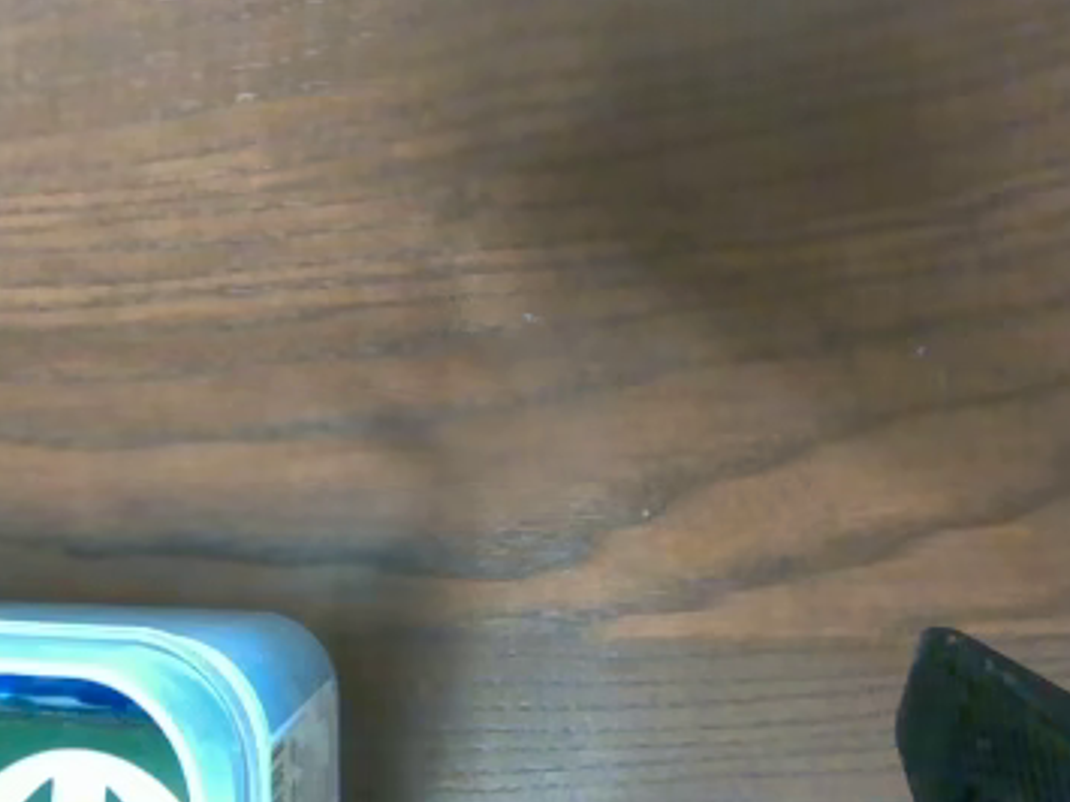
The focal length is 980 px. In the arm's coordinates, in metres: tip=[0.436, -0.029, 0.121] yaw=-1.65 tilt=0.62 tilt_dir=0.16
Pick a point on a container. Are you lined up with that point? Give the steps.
Container: at (58, 755)
Spot straight below the gripper: (514, 597)
Error right in the image: about -0.076 m
Error up in the image: about -0.024 m
Image right, in the arm's axes = (cos(yaw), sin(yaw)) = (cos(-1.65), sin(-1.65)) = (-0.079, -0.997)
Image up, in the arm's axes = (-sin(yaw), cos(yaw)) = (0.997, -0.079)
Move = error right * image right + error up * image up = -0.076 * (-0.079, -0.997) + (-0.024) * (0.997, -0.079) = (-0.018, 0.078) m
Goal = tip + move = (0.436, -0.029) + (-0.018, 0.078) = (0.418, 0.049) m
Length of the move = sqrt((-0.018)^2 + 0.078^2) = 0.080 m
Lined up (within 0.02 m)? 0.080 >= 0.02, so no
